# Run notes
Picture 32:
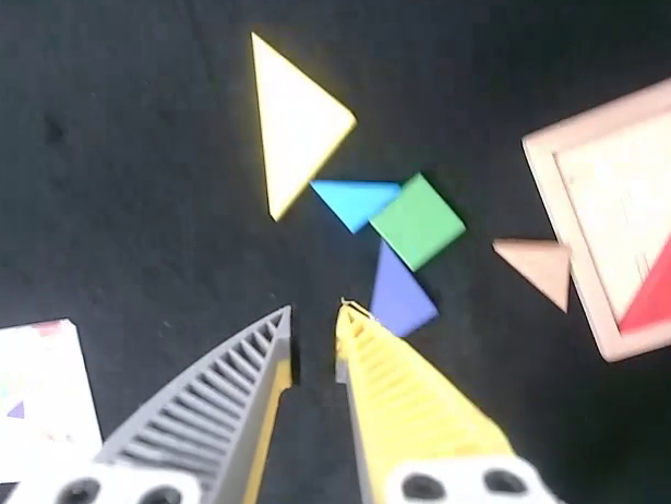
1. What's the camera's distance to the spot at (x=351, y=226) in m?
About 0.265 metres.
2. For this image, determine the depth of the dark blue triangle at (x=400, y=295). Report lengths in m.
About 0.259 metres.
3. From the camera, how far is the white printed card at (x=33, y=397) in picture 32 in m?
About 0.310 metres.
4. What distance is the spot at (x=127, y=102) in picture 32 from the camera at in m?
About 0.274 metres.
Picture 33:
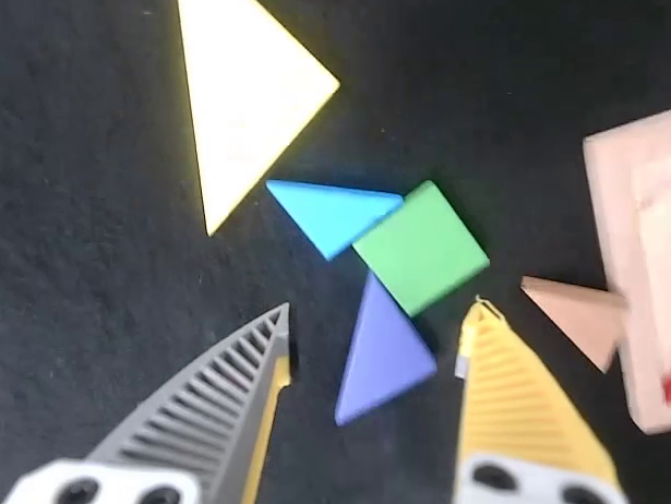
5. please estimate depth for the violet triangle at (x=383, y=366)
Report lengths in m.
About 0.186 metres.
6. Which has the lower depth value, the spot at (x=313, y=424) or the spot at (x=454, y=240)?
The spot at (x=454, y=240).
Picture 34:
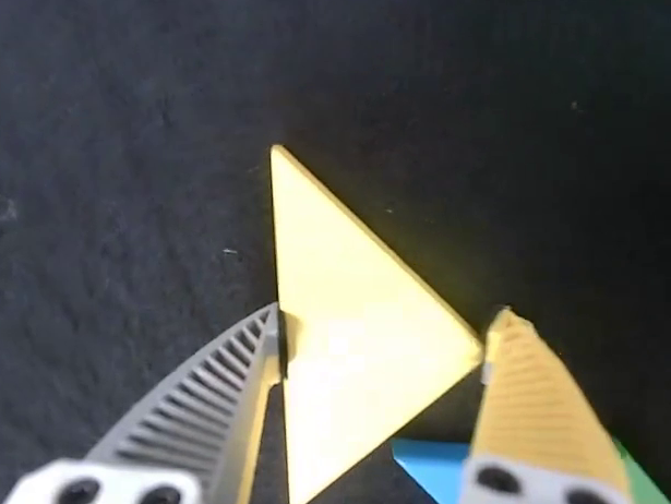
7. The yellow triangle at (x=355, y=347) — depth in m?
About 0.116 metres.
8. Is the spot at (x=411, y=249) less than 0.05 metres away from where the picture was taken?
No.
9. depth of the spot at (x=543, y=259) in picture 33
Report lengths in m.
About 0.180 metres.
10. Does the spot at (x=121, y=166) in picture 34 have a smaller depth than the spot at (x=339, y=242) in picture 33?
Yes.
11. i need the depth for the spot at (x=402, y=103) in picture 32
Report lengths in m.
About 0.255 metres.
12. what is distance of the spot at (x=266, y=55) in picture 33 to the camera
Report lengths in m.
About 0.158 metres.
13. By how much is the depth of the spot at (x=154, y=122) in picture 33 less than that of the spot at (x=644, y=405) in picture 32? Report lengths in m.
0.096 metres.
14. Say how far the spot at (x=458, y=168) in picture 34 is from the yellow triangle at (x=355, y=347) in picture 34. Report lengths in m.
About 0.046 metres.
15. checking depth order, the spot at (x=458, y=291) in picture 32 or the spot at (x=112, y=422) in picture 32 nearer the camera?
The spot at (x=458, y=291) in picture 32.
